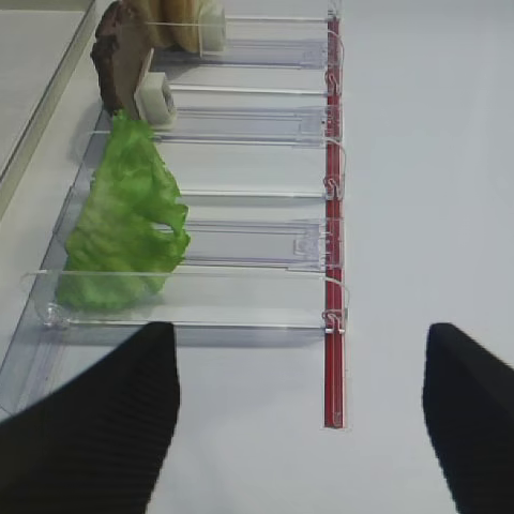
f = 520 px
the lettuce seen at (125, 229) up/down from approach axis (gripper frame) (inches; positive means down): 1.3
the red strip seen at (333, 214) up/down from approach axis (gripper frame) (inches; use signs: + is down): 1.9
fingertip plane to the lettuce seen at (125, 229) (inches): 6.6
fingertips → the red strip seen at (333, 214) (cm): 24.8
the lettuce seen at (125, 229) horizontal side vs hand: left
